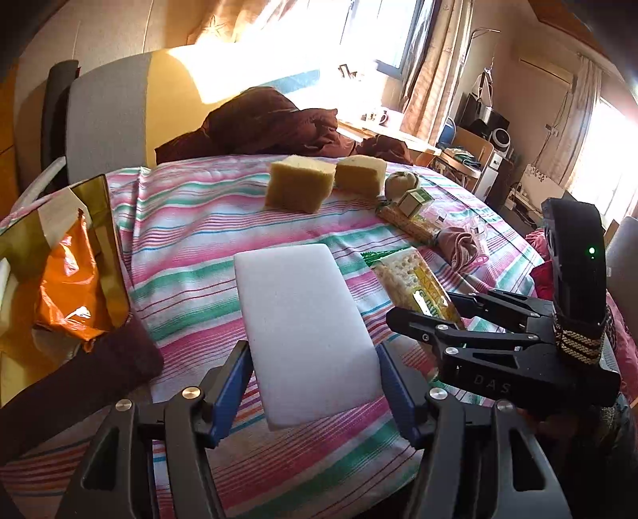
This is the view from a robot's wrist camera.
How far away from the viewer does the white foam block @ (302, 319) sit?
=> 11.5 cm
What's the distance to the cracker pack @ (410, 279) from the camera position?
=> 17.1 cm
From the camera, how far is the striped cloth @ (191, 248)?
=> 21.1 cm
Can you tell how much farther the camera is from point (354, 79) than from point (270, 234)?
=> 75.4 cm
How far does point (432, 118) lie from the point of view of this shot?
=> 130.3 cm
What's the camera's distance to point (278, 319)?
=> 11.4 cm
